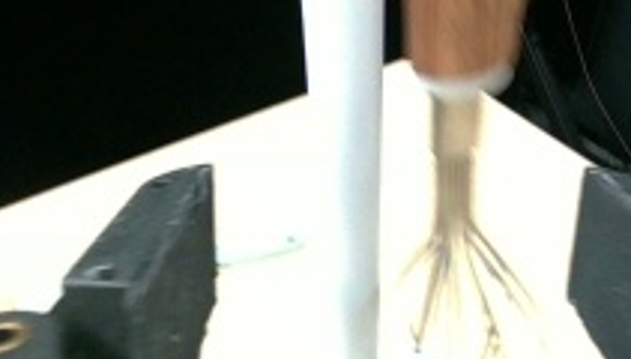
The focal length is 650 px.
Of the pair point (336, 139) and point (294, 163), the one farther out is point (294, 163).
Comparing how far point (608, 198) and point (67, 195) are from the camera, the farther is point (67, 195).
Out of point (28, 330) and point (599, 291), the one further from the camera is point (599, 291).
